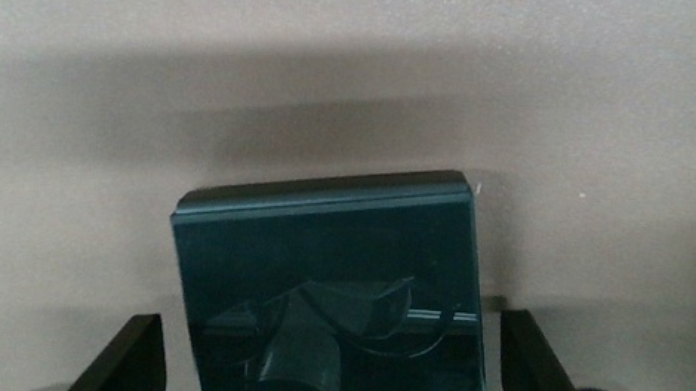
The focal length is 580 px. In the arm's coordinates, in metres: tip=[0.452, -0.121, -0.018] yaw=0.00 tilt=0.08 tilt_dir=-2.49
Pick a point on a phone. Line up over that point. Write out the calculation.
Phone: at (330, 276)
Going straight down, the gripper lands at: (332, 323)
Offset right in the image ~ 0.003 m
Offset up in the image ~ 0.028 m
Image right, in the arm's axes = (cos(yaw), sin(yaw)) = (cos(0.00), sin(0.00)) = (1.000, 0.000)
Image up, in the arm's axes = (-sin(yaw), cos(yaw)) = (0.000, 1.000)
Move = offset right * image right + offset up * image up = 0.003 * (1.000, 0.000) + 0.028 * (0.000, 1.000) = (0.003, 0.028) m
New position = tip + move = (0.452, -0.121) + (0.003, 0.028) = (0.455, -0.093) m
Distance to move = sqrt(0.003**2 + 0.028**2) = 0.028 m
Lined up before the move (within 0.02 m)? 0.028 >= 0.02, so no
